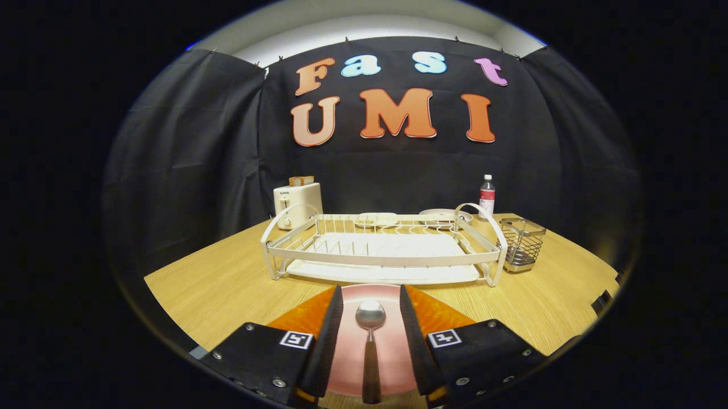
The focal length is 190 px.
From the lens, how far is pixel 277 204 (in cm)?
55.1

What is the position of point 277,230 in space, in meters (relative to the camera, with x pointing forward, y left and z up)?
(0.597, 0.320, -0.074)

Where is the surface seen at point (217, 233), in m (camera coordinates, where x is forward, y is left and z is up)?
(0.714, 0.775, -0.128)

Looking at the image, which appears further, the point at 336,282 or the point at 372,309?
the point at 336,282

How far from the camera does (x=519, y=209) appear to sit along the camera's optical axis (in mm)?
713

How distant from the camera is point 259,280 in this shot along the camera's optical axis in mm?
291

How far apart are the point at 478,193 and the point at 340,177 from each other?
0.646 m

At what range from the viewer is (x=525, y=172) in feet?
2.183

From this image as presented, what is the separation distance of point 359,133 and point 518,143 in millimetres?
811

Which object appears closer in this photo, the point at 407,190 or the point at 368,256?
the point at 368,256

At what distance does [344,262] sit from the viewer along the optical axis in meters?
0.280

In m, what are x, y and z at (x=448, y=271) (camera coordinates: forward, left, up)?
(0.301, -0.144, -0.125)

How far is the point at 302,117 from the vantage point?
817 mm

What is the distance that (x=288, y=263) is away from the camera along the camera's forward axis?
35.4cm

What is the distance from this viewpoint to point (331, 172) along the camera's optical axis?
0.856 metres

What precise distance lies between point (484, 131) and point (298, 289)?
0.972m

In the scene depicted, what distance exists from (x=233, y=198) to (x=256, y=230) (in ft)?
1.232

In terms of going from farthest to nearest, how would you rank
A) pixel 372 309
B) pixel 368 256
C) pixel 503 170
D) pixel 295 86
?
1. pixel 295 86
2. pixel 503 170
3. pixel 368 256
4. pixel 372 309

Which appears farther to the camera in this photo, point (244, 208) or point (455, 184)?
point (244, 208)

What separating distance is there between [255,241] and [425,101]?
3.111 feet

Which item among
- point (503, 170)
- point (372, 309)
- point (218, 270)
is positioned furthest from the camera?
point (503, 170)

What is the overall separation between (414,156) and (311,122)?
54.9 centimetres

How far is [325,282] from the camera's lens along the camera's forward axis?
0.990 feet
